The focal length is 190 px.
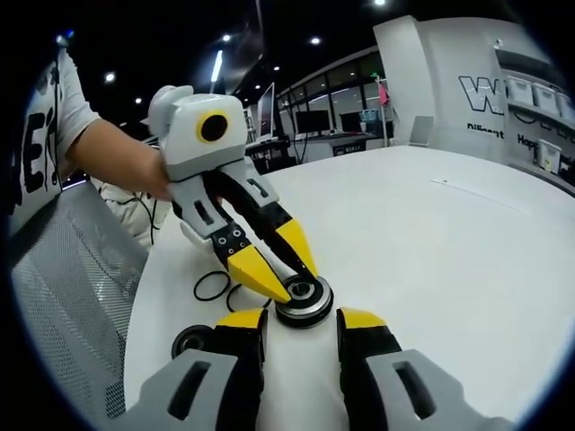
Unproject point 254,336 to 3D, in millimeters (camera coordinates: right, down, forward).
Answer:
(-18, 51, 72)

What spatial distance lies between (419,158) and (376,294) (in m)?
0.647

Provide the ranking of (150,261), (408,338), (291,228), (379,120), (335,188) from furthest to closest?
(379,120) → (335,188) → (150,261) → (291,228) → (408,338)

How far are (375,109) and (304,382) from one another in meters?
2.922

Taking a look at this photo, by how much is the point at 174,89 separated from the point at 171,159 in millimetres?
68

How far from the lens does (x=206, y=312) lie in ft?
0.472

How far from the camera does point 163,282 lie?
0.622 ft

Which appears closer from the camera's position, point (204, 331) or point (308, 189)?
point (204, 331)

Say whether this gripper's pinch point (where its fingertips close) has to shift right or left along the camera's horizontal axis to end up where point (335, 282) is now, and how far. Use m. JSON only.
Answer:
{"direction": "right", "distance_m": 0.030}

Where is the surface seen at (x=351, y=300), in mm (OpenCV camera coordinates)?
(44, 62, 136)

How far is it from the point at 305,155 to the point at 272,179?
1.996 m

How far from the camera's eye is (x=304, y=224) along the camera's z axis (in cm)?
26.6

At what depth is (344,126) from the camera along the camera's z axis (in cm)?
291.8

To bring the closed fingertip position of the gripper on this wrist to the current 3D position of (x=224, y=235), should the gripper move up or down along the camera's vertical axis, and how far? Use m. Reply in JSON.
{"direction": "up", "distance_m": 0.052}

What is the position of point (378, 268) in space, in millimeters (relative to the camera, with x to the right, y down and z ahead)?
(77, 43, 162)

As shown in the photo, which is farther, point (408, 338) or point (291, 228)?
point (291, 228)

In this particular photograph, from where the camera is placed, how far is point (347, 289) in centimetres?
14.8

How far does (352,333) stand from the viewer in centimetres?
7.3

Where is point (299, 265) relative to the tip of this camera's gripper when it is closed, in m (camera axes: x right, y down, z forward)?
(-0.001, -0.028, 0.016)

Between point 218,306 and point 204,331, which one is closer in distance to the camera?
point 204,331

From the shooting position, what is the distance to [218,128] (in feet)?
0.424

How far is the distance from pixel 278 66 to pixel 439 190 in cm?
447.1

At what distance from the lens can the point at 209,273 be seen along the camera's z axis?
0.196m

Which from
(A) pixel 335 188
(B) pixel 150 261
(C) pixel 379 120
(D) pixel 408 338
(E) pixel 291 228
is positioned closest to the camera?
(D) pixel 408 338

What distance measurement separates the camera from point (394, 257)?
0.556 feet

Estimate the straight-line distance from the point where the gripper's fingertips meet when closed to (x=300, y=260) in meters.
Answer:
0.035

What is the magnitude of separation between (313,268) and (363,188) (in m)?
0.275
